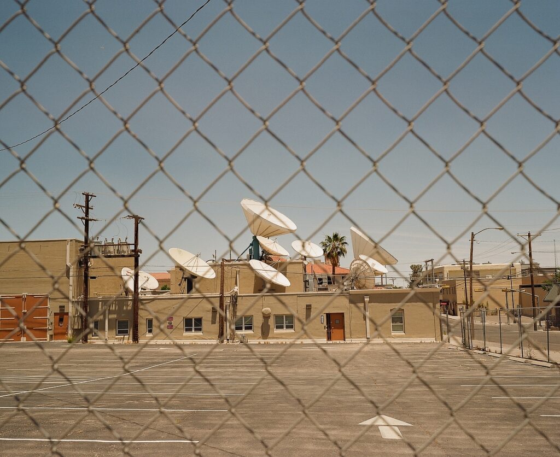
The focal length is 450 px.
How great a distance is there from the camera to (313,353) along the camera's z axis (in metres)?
26.5

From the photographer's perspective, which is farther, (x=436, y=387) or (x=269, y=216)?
(x=436, y=387)

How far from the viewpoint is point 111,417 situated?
34.9 feet

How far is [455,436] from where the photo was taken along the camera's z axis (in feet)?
29.0

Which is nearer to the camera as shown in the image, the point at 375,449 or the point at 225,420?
the point at 225,420

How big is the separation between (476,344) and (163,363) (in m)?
20.7

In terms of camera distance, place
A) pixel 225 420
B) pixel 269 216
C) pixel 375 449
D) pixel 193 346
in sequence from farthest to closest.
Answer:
1. pixel 193 346
2. pixel 375 449
3. pixel 269 216
4. pixel 225 420

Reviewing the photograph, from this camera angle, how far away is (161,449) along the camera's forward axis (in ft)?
27.1

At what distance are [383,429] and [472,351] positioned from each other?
19.1m

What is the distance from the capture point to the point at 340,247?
45.1 m

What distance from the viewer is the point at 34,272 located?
125 feet

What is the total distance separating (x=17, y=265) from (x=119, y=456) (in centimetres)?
3517

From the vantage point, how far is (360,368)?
19.5 m

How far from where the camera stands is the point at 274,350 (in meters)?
27.5

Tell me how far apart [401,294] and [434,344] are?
5484mm

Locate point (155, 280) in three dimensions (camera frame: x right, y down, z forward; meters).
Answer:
(-10.54, 4.38, 37.97)

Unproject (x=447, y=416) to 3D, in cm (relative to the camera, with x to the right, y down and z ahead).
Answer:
(412, 462, 1102)

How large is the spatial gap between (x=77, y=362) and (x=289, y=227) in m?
24.2

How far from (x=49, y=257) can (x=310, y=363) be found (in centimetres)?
2882

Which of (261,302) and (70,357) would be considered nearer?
(70,357)

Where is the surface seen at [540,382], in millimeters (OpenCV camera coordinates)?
(8632, 5117, 14844)

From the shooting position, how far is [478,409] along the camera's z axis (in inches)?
434

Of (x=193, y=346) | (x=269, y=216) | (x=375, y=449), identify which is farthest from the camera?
(x=193, y=346)
